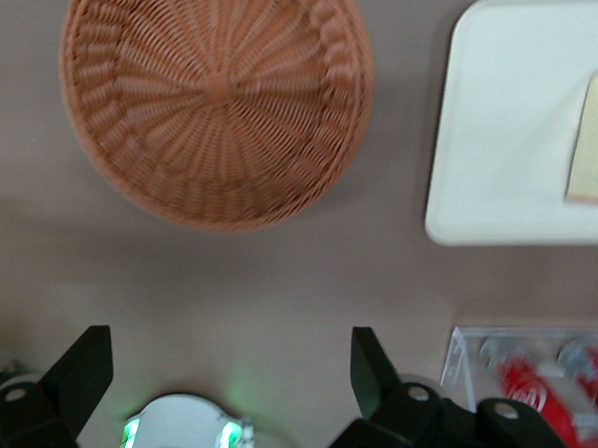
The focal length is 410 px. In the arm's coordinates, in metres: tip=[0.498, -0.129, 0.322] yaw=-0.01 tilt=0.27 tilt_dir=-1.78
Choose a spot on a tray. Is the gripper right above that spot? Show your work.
Tray: at (504, 133)
Where the gripper would land: (266, 133)
Error right in the picture: about 0.257 m
Error up in the picture: about 0.000 m
Picture right, in the arm's axes = (cos(yaw), sin(yaw)) = (cos(-0.01), sin(-0.01)) = (1.000, -0.010)
Picture up, in the arm's axes = (-sin(yaw), cos(yaw)) = (0.010, 1.000)
Move = error right * picture right + error up * picture up = 0.257 * (1.000, -0.010) + 0.000 * (0.010, 1.000) = (0.257, -0.003) m
New position = tip + move = (0.498, -0.129) + (0.257, -0.003) = (0.755, -0.132) m
Distance to move = sqrt(0.257^2 + (-0.003)^2) = 0.257 m
Lined up (within 0.02 m)? 0.257 >= 0.02, so no
